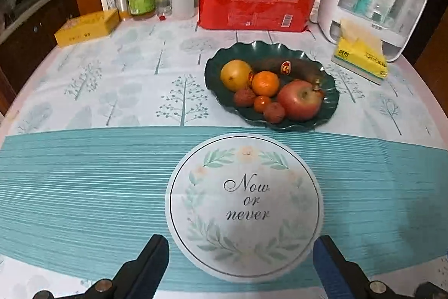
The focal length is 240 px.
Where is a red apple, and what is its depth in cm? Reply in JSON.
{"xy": [298, 98], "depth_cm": 31.2}
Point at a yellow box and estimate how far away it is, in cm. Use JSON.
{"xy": [86, 28], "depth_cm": 43.5}
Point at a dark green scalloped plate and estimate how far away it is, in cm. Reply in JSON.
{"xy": [331, 98], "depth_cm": 37.5}
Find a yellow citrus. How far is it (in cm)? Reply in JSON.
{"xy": [235, 75], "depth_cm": 34.1}
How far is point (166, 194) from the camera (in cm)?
28.5
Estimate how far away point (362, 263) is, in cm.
26.3
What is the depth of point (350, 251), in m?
0.27
